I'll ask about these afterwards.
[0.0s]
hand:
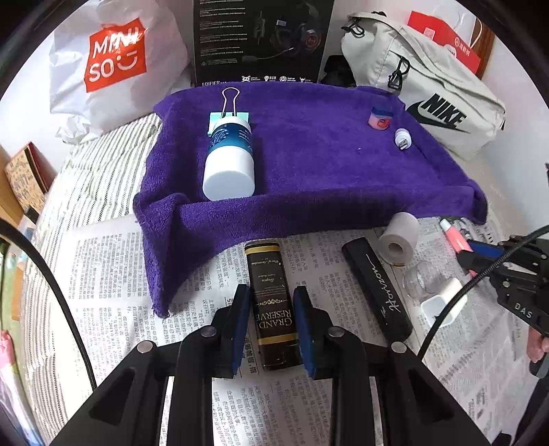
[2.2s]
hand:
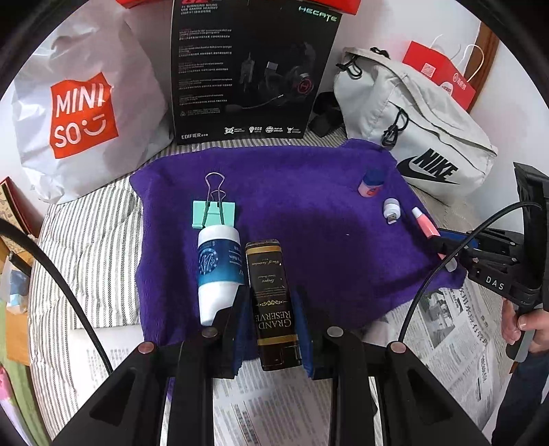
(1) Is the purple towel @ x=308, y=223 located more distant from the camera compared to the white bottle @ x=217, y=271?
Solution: yes
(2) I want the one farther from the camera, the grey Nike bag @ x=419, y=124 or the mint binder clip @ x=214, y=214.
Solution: the grey Nike bag
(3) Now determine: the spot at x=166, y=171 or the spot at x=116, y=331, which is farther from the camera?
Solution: the spot at x=166, y=171
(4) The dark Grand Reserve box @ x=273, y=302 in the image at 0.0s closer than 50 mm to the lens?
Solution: no
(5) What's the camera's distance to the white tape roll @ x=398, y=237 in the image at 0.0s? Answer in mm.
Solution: approximately 124 mm
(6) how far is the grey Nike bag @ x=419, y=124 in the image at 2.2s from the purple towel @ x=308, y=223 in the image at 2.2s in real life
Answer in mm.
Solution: approximately 254 mm
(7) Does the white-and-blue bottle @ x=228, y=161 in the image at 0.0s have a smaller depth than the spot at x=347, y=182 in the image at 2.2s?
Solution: yes
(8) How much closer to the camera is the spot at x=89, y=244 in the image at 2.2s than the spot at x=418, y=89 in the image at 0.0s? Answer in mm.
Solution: 41 mm
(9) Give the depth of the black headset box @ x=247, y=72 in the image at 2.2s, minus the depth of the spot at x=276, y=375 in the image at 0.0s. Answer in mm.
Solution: 105 mm
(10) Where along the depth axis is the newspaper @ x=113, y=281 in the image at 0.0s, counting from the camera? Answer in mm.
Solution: approximately 117 mm
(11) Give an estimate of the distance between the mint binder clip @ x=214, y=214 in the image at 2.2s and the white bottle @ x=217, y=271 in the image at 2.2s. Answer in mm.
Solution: approximately 72 mm
